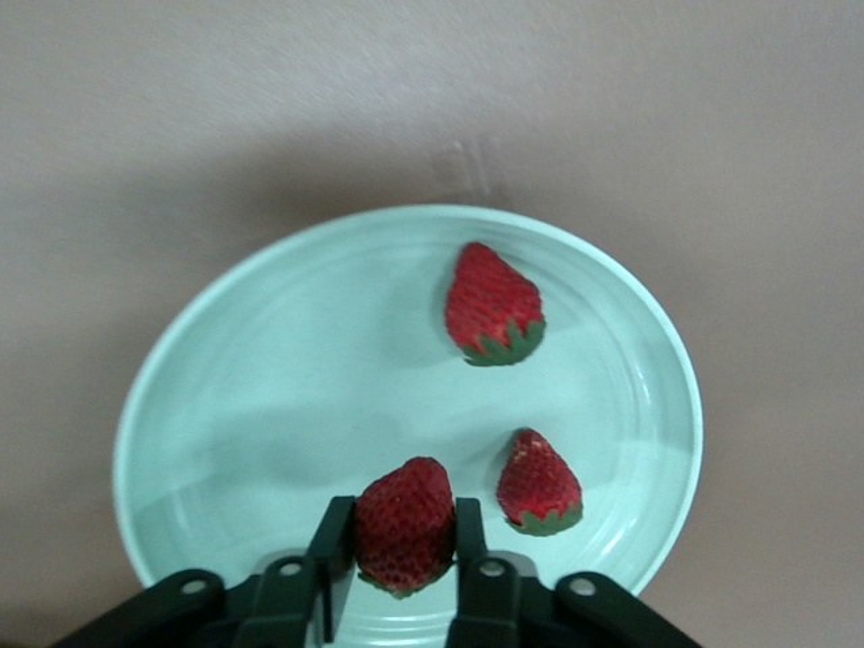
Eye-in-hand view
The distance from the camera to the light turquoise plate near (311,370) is 18.1 centimeters.
